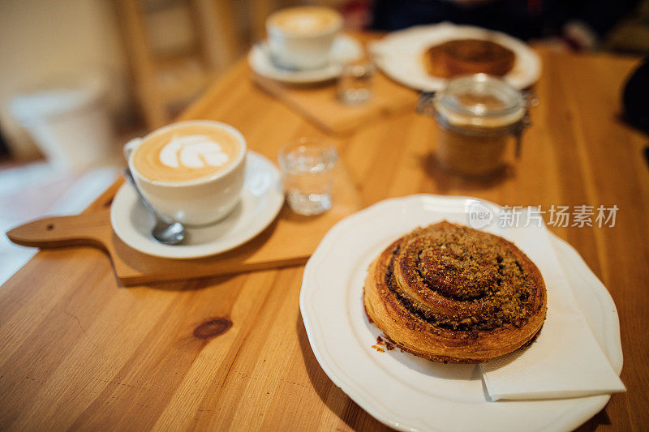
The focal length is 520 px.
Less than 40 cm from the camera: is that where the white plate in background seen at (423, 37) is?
no

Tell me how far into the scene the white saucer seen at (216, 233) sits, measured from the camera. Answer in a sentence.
The white saucer seen at (216, 233) has a depth from the camera of 46 cm.

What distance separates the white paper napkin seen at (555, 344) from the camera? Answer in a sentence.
The white paper napkin seen at (555, 344) lies at roughly 35 cm from the camera.

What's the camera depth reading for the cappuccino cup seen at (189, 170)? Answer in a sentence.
From where the picture was taken, the cappuccino cup seen at (189, 170) is about 42 cm away.

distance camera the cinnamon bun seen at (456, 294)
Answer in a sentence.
The cinnamon bun seen at (456, 294) is at a depth of 35 cm.

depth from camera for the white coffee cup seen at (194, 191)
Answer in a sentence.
Looking through the camera, the white coffee cup seen at (194, 191) is about 41 cm away.

